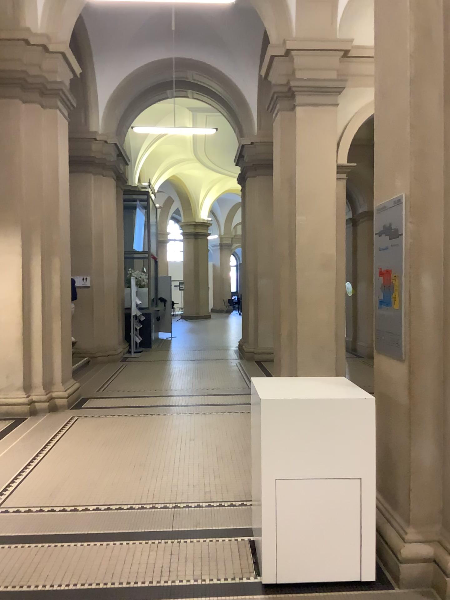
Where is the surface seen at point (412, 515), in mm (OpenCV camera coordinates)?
(1033, 1218, 2734)

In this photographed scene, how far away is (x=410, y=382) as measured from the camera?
8.82ft

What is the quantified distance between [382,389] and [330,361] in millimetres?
352

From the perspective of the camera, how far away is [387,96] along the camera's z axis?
9.65 feet

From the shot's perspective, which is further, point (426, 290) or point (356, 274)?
point (356, 274)

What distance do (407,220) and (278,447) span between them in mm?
1378

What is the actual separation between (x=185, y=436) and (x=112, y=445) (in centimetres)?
71

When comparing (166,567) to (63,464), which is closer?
(166,567)

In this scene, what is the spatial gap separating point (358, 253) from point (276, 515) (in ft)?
5.56

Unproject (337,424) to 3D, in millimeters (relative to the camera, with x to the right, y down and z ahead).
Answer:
(589, 678, 2588)

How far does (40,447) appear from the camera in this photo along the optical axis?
184 inches

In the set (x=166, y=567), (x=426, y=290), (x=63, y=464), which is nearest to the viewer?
(x=426, y=290)

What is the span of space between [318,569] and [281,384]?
0.97m

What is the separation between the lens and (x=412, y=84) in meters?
2.70

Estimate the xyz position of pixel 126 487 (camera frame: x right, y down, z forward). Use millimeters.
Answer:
(-759, 1512, 3887)

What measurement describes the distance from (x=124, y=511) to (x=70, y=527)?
386 mm

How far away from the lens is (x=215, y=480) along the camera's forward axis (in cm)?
399

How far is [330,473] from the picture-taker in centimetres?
259

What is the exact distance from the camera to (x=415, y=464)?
2.67 metres

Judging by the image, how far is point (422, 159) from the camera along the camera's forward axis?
2.61m

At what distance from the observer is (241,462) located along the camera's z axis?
436 centimetres

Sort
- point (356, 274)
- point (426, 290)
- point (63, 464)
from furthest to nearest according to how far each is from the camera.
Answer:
point (63, 464)
point (356, 274)
point (426, 290)
